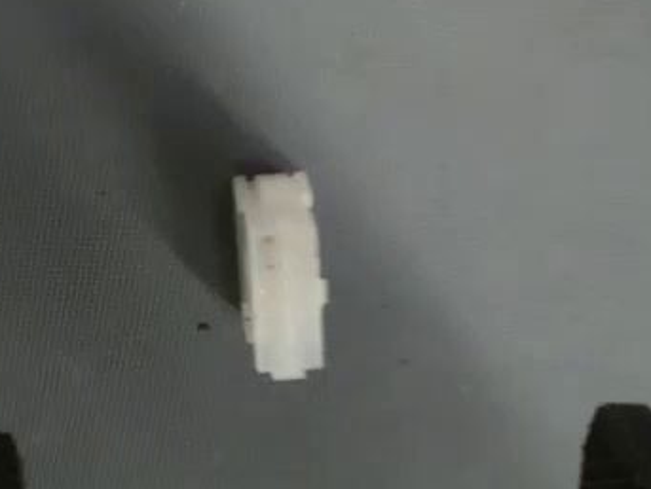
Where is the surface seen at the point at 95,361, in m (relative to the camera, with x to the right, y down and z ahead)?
(-0.037, 0.019, 0.184)

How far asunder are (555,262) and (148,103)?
7.1cm

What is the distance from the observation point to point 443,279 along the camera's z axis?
0.621 ft

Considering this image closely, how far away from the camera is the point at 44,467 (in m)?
0.190

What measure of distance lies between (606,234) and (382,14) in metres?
0.052

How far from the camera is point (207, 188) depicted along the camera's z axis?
0.179 metres

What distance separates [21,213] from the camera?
0.175m

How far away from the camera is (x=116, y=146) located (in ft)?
0.570

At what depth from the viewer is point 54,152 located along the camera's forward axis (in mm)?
172

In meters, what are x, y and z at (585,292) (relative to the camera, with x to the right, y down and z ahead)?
(0.043, 0.008, 0.194)

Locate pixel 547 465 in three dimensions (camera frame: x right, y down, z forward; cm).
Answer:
(3.8, 3.8, 20.4)

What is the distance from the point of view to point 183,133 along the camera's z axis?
0.175 meters

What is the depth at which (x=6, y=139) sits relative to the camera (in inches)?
6.72

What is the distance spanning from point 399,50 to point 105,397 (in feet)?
0.239

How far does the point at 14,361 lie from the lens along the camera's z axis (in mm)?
182

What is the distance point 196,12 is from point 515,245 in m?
0.064

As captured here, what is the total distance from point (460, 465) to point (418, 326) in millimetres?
27
